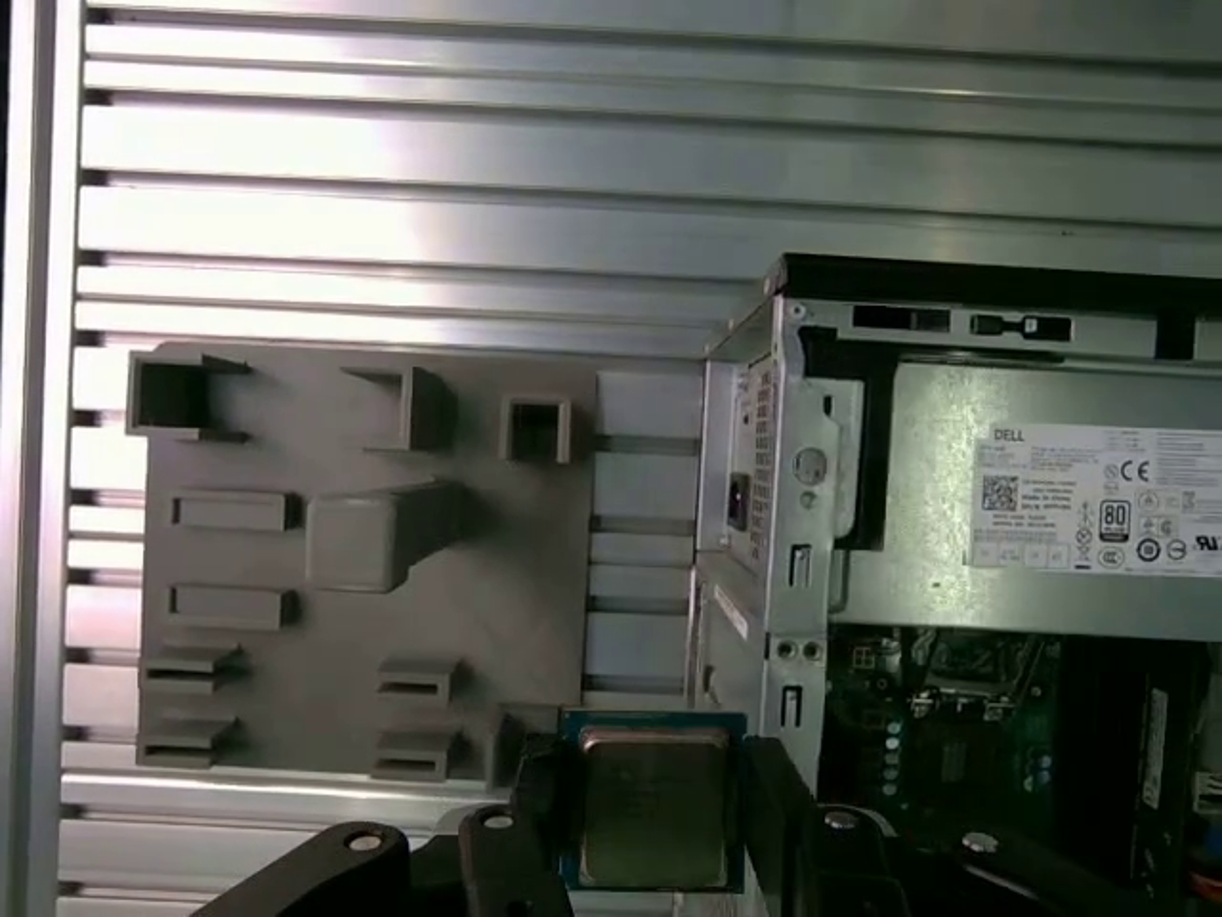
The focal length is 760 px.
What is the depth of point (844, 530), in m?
0.204
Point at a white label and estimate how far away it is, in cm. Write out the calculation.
Pixel: (1121, 501)
Edges: (1094, 571), (1101, 426)
Apparent span = sqrt((1101 - 1094)^2 + (571 - 426)^2) = 145 px
Actual span: about 4.2 cm
Distance = focal length * actual span / apparent span = 760 * 4.2 / 145 = 22.0 cm
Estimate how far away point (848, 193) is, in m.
0.371
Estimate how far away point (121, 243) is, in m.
0.373
